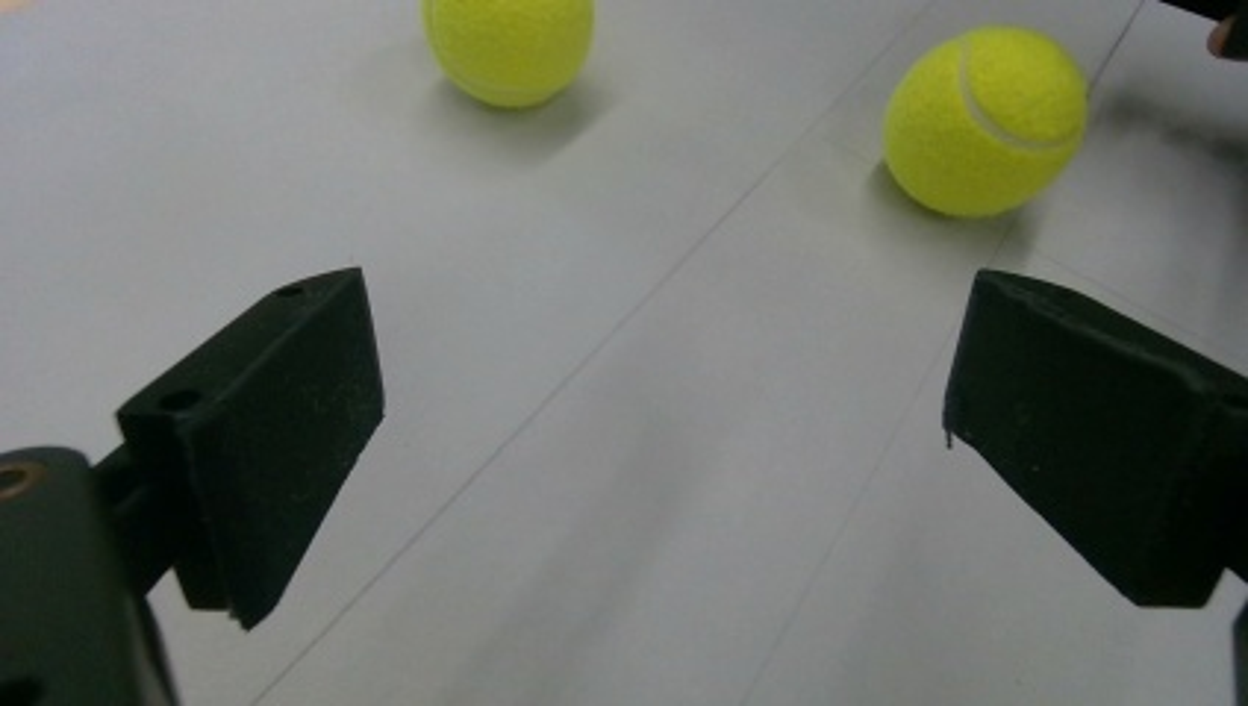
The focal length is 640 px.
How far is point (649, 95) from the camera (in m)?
0.285
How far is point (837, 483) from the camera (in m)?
0.193
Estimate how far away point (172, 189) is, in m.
0.229
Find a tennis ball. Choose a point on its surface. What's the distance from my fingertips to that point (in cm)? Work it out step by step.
Where the fingertips would meet: pixel (651, 325), depth ≈ 10.8 cm
Tennis ball: pixel (984, 119), depth ≈ 21.3 cm
Ahead = object depth - fingertip depth = 21.3 - 10.8 = 10.5 cm
Right of the fingertips ≈ 11.7 cm
Down from the fingertips ≈ -7.4 cm
Total distance = √(ahead² + right² + down²) = √(10.5² + 11.7² + (-7.4)²) = 17.4 cm
